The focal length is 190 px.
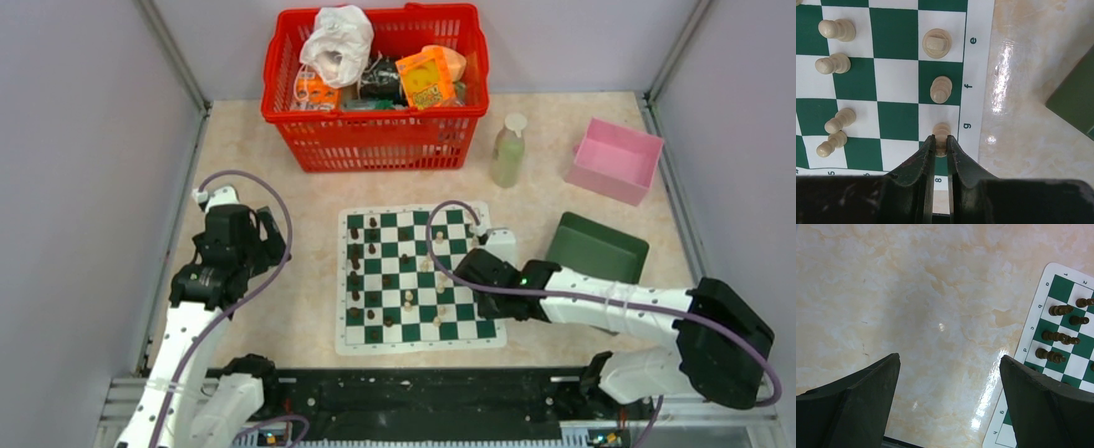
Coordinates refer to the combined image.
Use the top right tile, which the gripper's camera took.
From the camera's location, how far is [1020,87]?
16.2 centimetres

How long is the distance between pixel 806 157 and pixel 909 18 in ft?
0.551

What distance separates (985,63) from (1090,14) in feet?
0.277

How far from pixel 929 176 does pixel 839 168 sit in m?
0.155

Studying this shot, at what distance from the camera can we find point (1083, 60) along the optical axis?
5.91 inches

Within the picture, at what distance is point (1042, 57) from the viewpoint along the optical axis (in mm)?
153

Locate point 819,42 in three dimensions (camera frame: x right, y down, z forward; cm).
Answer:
(-10.2, -5.6, 15.4)

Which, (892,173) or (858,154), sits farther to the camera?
(858,154)

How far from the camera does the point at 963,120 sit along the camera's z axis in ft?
0.565

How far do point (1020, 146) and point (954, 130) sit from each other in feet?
0.214

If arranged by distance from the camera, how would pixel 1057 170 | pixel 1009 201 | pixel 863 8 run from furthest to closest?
pixel 1057 170, pixel 863 8, pixel 1009 201

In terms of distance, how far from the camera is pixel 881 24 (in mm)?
148

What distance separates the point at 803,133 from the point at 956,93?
150 millimetres

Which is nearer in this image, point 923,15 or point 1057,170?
point 923,15

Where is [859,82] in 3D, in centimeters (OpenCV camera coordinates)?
(-7.4, -2.5, 16.4)

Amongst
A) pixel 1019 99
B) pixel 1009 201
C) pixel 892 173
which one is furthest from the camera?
pixel 1019 99

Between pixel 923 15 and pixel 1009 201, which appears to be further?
pixel 923 15

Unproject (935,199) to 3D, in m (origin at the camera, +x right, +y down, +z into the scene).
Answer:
(-0.011, 0.096, 0.207)

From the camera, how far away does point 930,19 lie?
14.5 centimetres

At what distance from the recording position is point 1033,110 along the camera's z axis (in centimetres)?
16.8

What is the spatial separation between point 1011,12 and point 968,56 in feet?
0.149

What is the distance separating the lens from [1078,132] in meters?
0.174

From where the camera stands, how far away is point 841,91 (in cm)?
16.7
